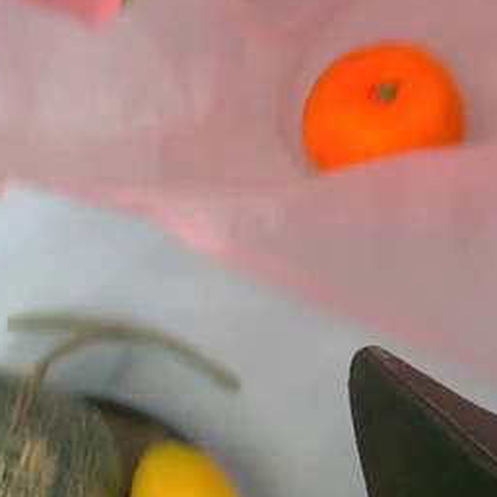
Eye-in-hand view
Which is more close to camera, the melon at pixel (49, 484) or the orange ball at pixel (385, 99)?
Going with the melon.
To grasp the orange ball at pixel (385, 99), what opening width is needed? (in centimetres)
Around 7.0 centimetres across.
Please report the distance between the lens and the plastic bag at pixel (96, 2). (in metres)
0.268 metres from the camera.
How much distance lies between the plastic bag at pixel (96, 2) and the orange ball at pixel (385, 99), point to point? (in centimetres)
roughly 14.5 centimetres
